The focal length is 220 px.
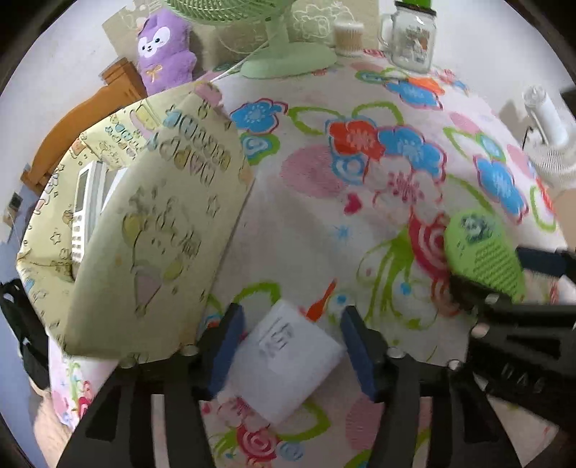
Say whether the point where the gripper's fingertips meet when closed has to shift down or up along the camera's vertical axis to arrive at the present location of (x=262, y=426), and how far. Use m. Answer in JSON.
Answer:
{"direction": "down", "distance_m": 0.075}

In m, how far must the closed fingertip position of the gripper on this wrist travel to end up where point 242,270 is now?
0.043

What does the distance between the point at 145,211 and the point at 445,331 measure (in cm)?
17.7

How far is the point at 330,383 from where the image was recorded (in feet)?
0.366

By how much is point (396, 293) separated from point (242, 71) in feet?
1.341

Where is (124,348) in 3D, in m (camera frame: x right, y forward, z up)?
(-0.073, 0.069, -0.043)

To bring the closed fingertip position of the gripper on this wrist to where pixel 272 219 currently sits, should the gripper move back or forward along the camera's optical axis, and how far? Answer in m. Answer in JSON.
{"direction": "forward", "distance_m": 0.029}

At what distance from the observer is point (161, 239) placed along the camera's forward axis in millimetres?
87

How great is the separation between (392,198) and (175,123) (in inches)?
5.92

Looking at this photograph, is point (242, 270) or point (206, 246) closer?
point (206, 246)

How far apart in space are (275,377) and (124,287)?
0.080 m

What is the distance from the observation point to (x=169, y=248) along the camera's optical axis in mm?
94

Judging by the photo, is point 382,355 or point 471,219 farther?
point 471,219

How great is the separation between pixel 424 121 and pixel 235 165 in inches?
8.35

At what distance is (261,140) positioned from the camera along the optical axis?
0.198 m

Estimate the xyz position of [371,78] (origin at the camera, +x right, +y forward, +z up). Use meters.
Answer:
(0.118, 0.233, 0.252)

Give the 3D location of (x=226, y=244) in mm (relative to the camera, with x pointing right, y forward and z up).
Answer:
(-45, 152, 5)

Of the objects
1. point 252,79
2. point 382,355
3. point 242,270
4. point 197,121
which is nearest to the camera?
point 382,355

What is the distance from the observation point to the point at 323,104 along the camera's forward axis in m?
0.212

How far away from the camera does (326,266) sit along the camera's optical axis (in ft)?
0.459

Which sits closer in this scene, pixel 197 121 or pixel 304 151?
pixel 197 121

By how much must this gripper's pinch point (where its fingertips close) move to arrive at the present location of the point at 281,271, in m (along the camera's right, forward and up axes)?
(-0.006, 0.013, 0.022)

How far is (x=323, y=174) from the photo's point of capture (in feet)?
0.554

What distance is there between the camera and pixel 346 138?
18.3 centimetres

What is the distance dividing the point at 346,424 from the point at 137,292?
0.134m

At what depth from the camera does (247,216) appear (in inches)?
6.45

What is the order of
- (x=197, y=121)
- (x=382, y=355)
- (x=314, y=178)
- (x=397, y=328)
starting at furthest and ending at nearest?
(x=314, y=178), (x=397, y=328), (x=197, y=121), (x=382, y=355)
